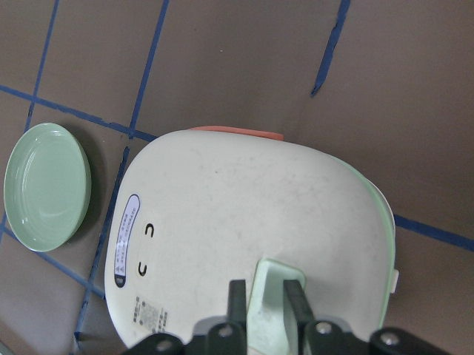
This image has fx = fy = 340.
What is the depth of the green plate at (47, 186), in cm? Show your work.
True size ≈ 19.7 cm
Edge pixels: (47, 123), (47, 251)
Apparent size = 251 - 123 = 128 px
Depth = focal length × true size / apparent size = 340 × 19.7 / 128 = 52.3 cm
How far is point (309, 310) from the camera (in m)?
0.129
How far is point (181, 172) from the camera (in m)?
0.233
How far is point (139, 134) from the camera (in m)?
0.477
